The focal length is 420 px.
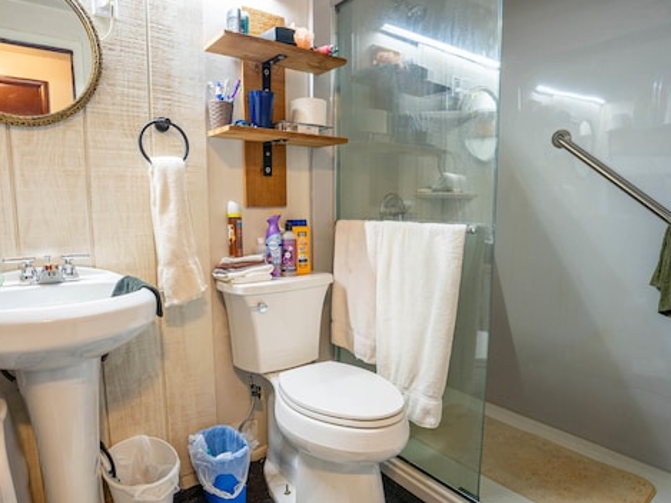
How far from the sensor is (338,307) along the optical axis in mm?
1700

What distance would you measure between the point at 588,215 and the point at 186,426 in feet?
6.16

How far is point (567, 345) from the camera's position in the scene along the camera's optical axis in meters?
1.97

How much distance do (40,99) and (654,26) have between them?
2169mm

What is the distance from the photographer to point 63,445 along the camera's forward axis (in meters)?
1.02

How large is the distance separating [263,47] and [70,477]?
1.40 meters

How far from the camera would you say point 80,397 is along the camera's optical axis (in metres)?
1.03

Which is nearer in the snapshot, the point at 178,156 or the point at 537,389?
the point at 178,156

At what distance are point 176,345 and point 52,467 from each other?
20.0 inches

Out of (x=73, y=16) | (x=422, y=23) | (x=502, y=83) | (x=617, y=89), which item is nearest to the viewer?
(x=73, y=16)

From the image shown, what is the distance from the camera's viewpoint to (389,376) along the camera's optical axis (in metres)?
1.49

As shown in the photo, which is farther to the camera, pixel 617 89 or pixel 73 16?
pixel 617 89

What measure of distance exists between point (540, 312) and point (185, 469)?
1.72m

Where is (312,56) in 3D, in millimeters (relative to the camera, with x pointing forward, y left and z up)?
(1522, 87, 698)

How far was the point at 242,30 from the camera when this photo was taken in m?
1.39

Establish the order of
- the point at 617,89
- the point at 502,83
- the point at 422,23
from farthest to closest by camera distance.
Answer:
the point at 502,83
the point at 617,89
the point at 422,23

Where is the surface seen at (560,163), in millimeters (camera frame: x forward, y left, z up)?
(1980, -1019, 398)

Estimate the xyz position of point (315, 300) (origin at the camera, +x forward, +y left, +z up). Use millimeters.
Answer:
(1573, 80, -188)

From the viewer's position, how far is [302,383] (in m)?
1.30

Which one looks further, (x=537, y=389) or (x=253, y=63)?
(x=537, y=389)

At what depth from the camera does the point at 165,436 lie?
1447mm

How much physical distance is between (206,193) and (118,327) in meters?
0.68

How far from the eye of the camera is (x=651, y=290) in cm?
173
